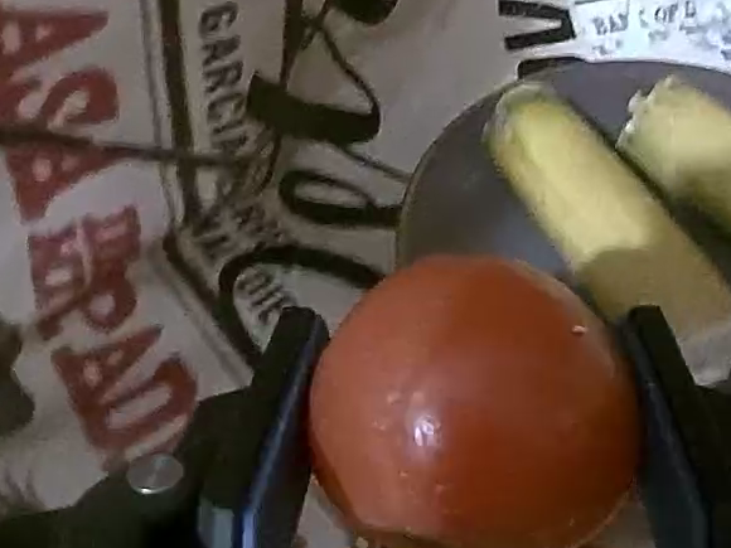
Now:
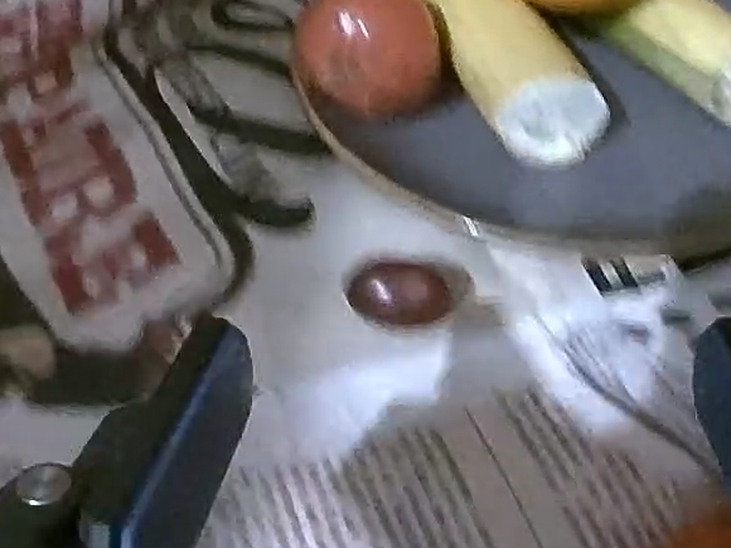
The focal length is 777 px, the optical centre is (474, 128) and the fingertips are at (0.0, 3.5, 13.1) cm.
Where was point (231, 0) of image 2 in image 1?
[299, 176]
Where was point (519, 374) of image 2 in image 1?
out of view
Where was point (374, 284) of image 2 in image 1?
out of view
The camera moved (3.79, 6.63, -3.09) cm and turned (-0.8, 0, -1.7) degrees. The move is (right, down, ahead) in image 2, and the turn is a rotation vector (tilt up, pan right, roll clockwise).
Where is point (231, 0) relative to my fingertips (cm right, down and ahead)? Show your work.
In image 1: (299, 176)
Lens distortion: small
Corrected for the turn = (299, 176) rotated by (0.8, 0, 1.7) degrees = (298, 160)
Disparity in y = 160 - 0 = 160 px
Pixels from centre = 160 - 128 = 32 px
Depth = (focal length * move down - pixels from centre * move ahead) / disparity = (777 * 6.63 - 32 * (-3.09)) / 160 = (5151.51 - (-98.88)) / 160 = 5250.39 / 160 = 32.8 cm
Right of the camera ~ -10.7 cm
Down from the camera ~ -5.7 cm
Offset = (right, down, depth) - fingertips = (-10.7, -5.7, 32.8) - (0.0, 3.5, 13.1) = (-10.7, -9.2, 19.7) cm
Between the fingers? no
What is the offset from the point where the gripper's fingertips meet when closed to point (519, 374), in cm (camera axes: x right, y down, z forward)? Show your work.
In image 1: out of view, so can't triangulate
Depth ~ 19.4 cm
Right of the camera ~ 1.2 cm
Down from the camera ~ 6.4 cm
Offset = (right, down, depth) - fingertips = (1.2, 6.4, 19.4) - (0.0, 3.5, 13.1) = (1.2, 2.9, 6.3) cm
Between the fingers? no
